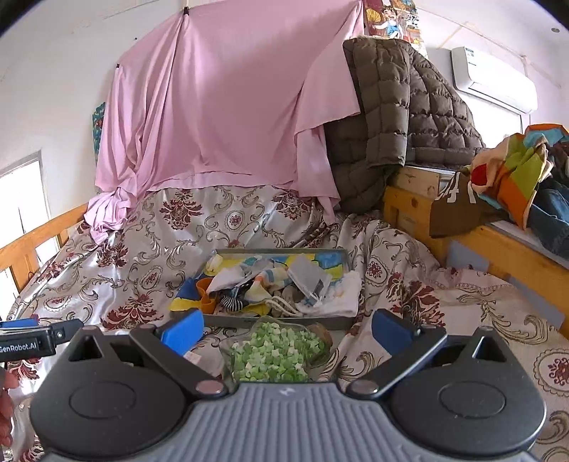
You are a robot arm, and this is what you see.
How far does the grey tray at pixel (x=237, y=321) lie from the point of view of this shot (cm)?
45 centimetres.

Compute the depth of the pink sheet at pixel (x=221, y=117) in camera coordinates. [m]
0.99 metres.

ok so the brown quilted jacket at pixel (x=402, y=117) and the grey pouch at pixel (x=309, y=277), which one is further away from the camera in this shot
The brown quilted jacket.

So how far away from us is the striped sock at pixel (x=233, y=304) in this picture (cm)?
45 centimetres.

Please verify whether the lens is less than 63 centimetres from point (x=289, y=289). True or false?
True.

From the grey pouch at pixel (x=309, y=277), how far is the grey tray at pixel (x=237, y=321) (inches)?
6 inches.

